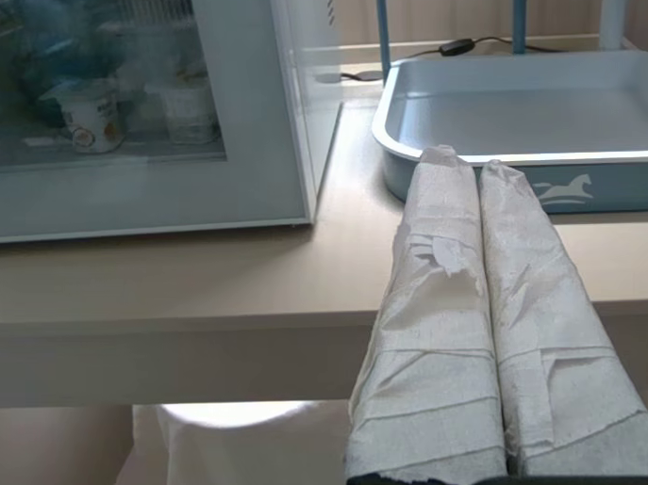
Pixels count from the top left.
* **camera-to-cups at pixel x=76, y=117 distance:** 62 cm
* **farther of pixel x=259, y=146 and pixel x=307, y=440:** Pixel x=307, y=440
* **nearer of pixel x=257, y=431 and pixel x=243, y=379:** Pixel x=243, y=379
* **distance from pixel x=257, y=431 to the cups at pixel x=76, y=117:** 38 cm
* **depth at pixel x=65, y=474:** 87 cm
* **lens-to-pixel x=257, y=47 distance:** 48 cm
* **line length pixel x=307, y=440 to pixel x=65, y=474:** 36 cm
